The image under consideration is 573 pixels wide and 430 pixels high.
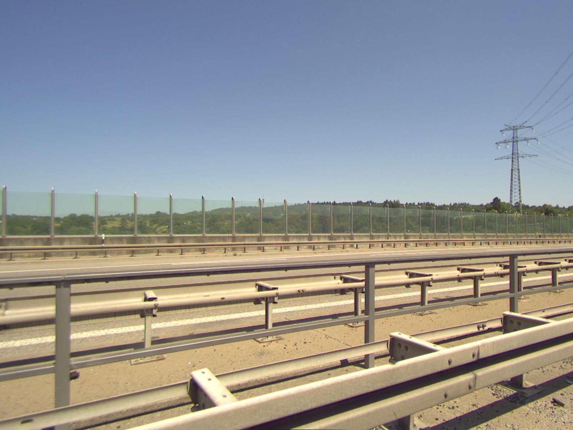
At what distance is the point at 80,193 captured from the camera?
2029 centimetres

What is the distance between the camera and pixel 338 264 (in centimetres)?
1394

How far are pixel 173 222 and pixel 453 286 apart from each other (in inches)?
715

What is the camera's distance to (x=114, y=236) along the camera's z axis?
2089 cm

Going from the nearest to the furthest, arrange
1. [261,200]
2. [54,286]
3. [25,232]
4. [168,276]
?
[54,286]
[168,276]
[25,232]
[261,200]

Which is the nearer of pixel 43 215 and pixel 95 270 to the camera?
pixel 95 270

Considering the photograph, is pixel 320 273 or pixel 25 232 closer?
pixel 320 273

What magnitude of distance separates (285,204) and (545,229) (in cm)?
3726

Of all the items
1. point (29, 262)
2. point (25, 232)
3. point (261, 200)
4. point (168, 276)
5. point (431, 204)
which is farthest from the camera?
point (431, 204)

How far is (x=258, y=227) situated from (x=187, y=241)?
17.2 ft

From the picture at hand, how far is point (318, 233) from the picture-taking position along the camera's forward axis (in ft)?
89.3

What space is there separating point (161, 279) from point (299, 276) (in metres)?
4.02

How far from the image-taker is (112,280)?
10.2 m

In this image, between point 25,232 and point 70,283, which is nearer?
point 70,283

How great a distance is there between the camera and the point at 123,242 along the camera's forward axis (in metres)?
20.0

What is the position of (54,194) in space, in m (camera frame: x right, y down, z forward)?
(-12.42, -1.05, 19.77)

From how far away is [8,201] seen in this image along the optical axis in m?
19.1

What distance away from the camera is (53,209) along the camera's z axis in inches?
774

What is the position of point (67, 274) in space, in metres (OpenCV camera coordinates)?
(-7.07, 1.84, 11.87)

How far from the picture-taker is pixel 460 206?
35125mm

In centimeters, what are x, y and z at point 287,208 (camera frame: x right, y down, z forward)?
(12, -49, 2610)

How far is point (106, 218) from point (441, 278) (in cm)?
1973

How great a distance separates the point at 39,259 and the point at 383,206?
24312mm
